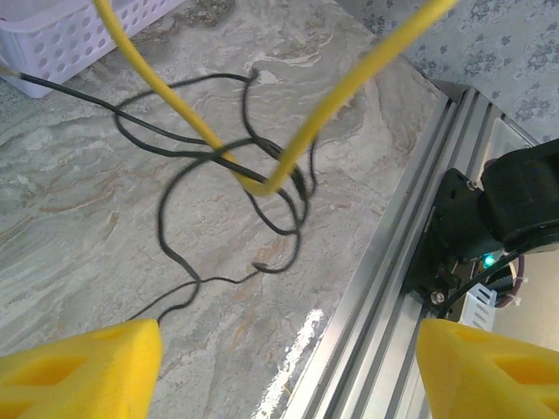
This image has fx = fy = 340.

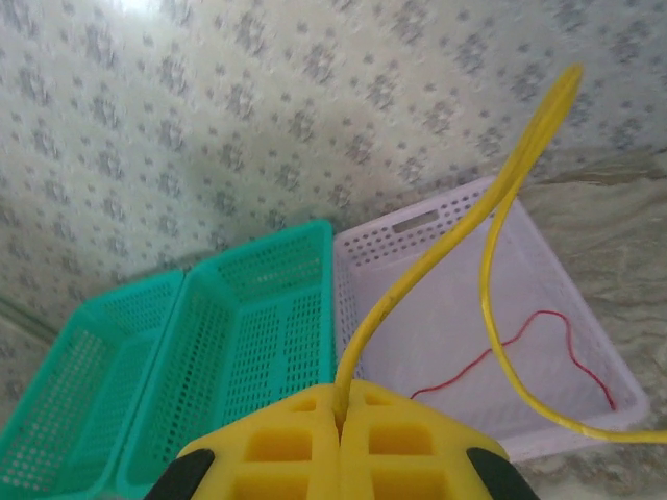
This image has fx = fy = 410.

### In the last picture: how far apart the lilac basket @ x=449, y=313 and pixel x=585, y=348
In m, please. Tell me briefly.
Close to 0.162 m.

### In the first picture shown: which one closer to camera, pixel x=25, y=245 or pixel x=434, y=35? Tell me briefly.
Should be pixel x=25, y=245.

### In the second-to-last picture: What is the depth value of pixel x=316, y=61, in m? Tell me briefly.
Depth: 0.441 m.

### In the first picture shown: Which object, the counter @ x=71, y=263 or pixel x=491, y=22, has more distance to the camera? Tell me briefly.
Pixel x=491, y=22 is further.

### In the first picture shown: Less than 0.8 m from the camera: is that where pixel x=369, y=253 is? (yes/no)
yes

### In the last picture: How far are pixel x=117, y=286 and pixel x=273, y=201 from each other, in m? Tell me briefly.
approx 0.388 m

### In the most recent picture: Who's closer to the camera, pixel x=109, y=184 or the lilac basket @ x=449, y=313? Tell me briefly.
It's the lilac basket @ x=449, y=313.

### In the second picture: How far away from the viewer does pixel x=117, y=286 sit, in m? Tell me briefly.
Roughly 0.790 m.

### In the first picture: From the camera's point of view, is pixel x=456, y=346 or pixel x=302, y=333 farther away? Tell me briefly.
It's pixel x=302, y=333.

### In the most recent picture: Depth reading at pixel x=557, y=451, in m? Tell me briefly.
Pixel x=557, y=451 sits about 0.369 m away.

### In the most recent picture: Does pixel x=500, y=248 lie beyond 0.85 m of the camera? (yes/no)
no

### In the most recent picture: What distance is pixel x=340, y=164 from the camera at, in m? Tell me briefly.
The depth is 0.597 m.

